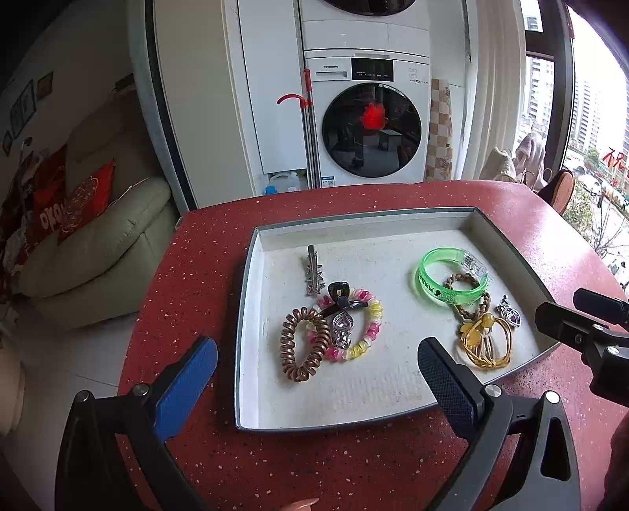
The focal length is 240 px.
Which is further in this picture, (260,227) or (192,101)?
(192,101)

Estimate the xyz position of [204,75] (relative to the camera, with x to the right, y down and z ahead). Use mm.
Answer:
(-378, -648, 554)

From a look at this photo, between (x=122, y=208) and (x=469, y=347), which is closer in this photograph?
(x=469, y=347)

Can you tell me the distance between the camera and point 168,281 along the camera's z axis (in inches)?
10.77

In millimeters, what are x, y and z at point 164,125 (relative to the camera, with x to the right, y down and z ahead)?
(-570, -535, 657)

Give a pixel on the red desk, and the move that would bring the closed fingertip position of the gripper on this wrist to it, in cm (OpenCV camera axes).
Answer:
(205,259), offset (-14.8, -4.7, 16.7)

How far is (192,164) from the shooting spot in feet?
2.574

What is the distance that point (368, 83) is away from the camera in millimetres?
839

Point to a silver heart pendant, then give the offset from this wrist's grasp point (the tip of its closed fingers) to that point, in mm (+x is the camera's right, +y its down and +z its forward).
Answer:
(343, 328), offset (22, 15, 64)

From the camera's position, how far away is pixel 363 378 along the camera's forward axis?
0.555 ft

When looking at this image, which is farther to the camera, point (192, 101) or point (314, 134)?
point (314, 134)

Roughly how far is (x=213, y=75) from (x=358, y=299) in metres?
0.850

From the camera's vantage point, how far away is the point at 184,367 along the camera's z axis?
7.8cm

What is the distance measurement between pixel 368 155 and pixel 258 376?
1169mm

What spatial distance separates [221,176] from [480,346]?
3.095 ft

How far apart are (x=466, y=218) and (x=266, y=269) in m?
0.270

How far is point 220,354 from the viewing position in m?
0.199

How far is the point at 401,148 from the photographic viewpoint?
1076 mm

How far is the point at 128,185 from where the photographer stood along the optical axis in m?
0.885
